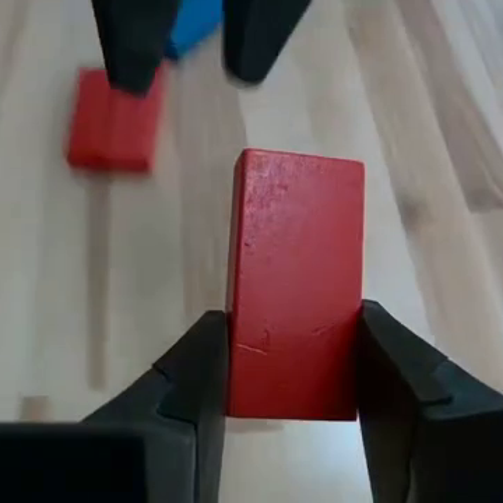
is the red block seen at 298,215 thinner than 1 centimeter across
(Y/N)
N
what depth is the red block seen at 298,215 at
[centimeters] Roughly is fine.
11 centimeters
What's the span of the red block seen at 298,215 along its longest direction? [centimeters] Roughly is fine.
6 centimeters
